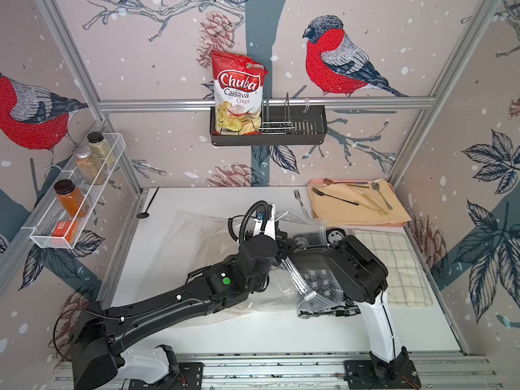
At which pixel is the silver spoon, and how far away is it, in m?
(375, 185), 1.219 m
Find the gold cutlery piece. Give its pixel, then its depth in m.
(377, 208), 1.151 m
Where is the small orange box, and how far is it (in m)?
(62, 229), 0.682 m
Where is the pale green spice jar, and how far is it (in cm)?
(98, 145), 81.8 cm
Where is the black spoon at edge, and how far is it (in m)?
(144, 215), 1.142 m
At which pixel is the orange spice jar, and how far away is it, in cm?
(68, 193), 66.7 cm
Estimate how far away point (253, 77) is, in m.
0.774
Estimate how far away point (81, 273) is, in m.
0.879
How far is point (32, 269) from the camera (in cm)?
69.0
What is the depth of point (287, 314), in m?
0.864
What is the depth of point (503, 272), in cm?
71.9
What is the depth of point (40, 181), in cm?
72.9
